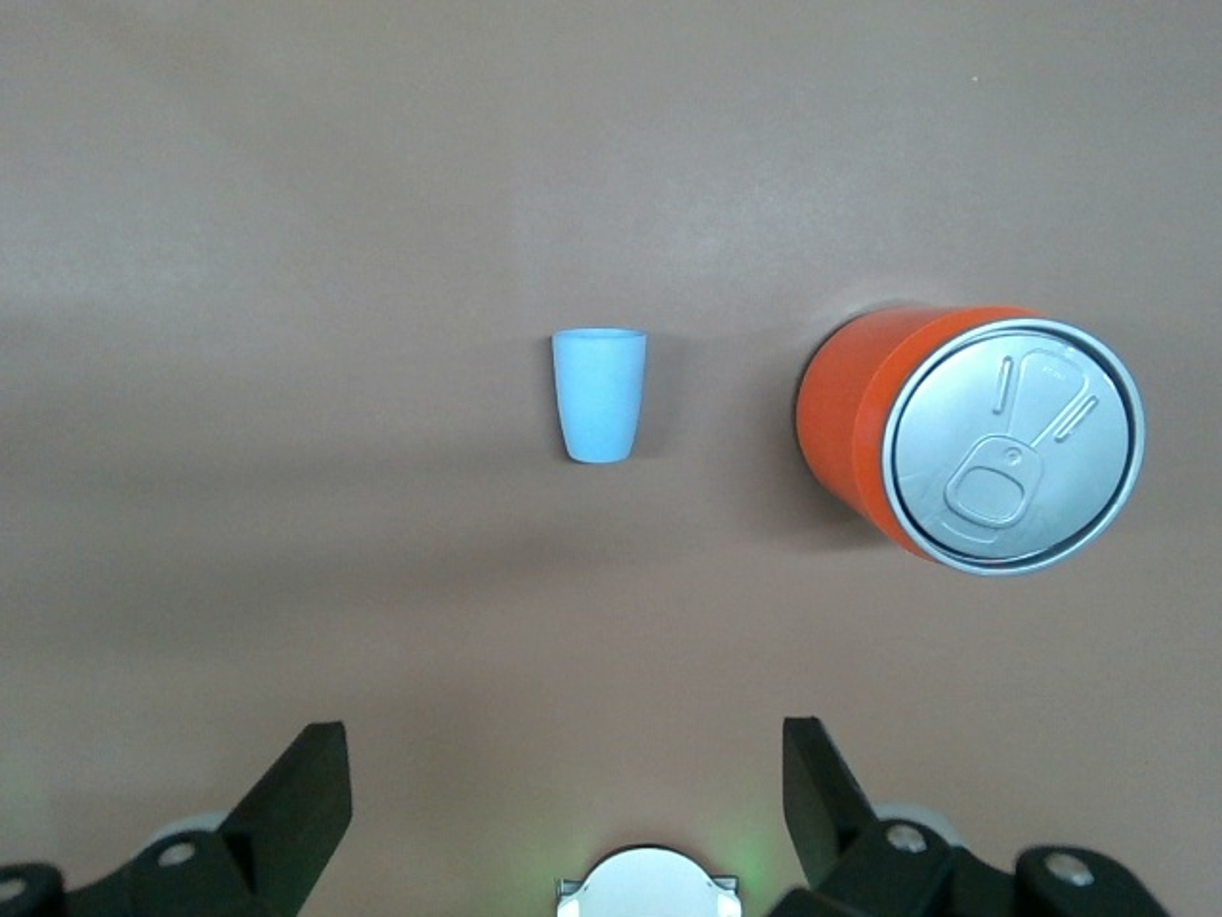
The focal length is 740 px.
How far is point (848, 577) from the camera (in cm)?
69.2
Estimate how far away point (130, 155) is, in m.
0.629
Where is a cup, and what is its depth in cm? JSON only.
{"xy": [600, 362], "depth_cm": 58.6}
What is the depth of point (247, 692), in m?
0.731
